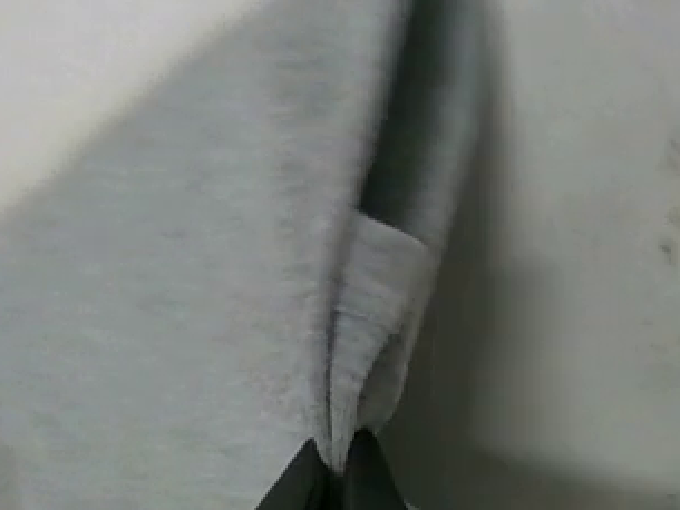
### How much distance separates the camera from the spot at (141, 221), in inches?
10.5 inches

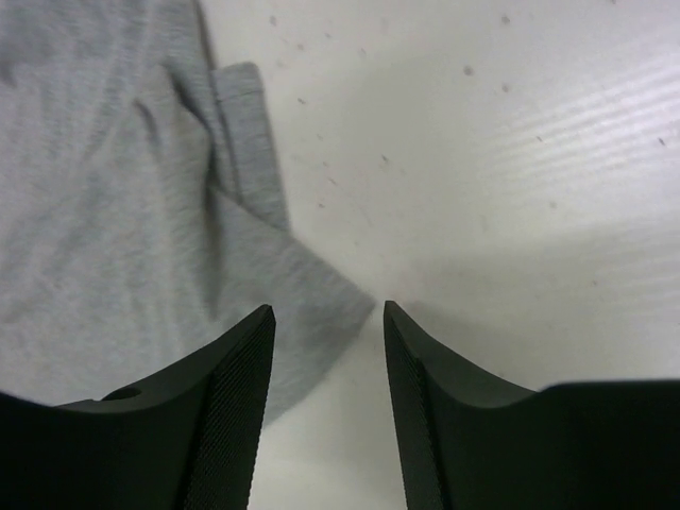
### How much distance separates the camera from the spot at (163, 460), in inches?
2.4 inches

